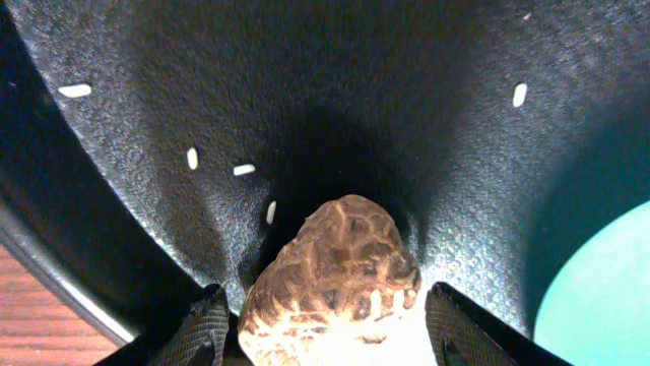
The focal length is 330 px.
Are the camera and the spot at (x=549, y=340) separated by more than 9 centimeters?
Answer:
Yep.
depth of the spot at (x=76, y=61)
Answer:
7.5 centimeters.
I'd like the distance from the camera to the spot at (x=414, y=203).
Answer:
9.4 centimeters.
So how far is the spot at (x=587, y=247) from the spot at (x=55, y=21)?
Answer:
15.4 centimeters.
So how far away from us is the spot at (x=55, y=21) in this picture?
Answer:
7.2 centimeters.
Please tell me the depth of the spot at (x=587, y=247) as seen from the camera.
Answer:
10.1 centimeters.
